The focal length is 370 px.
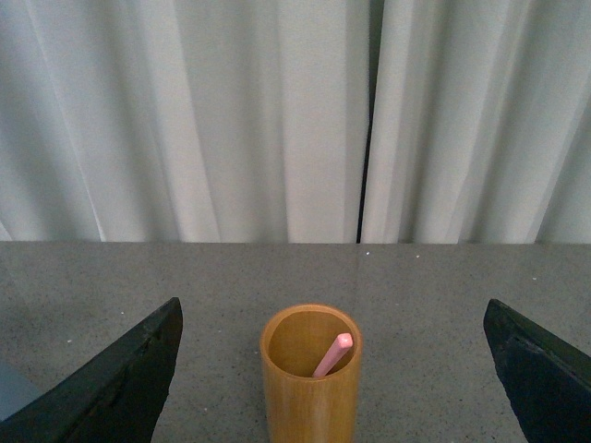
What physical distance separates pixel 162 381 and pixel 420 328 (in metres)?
0.441

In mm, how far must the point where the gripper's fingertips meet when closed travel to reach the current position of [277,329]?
220

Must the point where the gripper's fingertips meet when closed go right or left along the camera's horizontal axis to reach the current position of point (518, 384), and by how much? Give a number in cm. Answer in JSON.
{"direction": "right", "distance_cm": 4.4}

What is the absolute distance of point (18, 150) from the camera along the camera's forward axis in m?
0.606

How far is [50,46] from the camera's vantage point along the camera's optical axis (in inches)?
19.20

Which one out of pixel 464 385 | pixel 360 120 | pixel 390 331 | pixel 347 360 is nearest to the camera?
pixel 347 360

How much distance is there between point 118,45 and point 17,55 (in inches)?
6.09

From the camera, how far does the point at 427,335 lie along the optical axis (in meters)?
0.463

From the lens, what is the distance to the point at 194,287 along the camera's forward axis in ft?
1.805

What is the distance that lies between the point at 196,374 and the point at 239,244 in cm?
27.3

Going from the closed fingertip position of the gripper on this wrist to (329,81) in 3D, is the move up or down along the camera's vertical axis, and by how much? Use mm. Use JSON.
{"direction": "up", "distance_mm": 223}

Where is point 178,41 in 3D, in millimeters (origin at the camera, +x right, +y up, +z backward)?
(-156, 246, -484)

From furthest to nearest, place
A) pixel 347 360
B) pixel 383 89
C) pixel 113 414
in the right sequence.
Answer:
pixel 383 89
pixel 347 360
pixel 113 414

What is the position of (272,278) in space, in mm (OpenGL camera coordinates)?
(-36, -80, -568)

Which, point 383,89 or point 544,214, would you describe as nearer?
point 383,89

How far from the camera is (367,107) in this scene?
541 millimetres

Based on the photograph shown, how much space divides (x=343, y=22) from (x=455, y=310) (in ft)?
1.346

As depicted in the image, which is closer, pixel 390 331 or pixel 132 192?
pixel 390 331

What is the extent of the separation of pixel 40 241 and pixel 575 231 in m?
0.967

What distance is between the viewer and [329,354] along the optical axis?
21.3 cm

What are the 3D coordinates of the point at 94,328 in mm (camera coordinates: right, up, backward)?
(-266, -135, -481)

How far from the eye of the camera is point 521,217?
0.632 m

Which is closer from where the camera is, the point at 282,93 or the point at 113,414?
the point at 113,414

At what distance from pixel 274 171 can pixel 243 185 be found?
5.7cm

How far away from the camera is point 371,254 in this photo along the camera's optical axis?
62.2 cm

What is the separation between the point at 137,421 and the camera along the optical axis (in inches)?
3.12

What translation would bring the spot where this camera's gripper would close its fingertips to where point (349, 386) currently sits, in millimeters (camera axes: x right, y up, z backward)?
(32, -97, -173)
